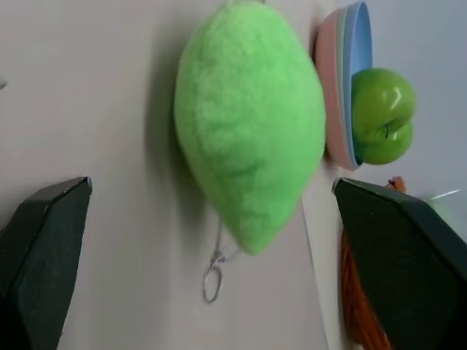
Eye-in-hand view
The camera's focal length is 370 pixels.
The real width of the toy is roughly 2 inches.
From the look of it, the toy is 5 inches from the camera.
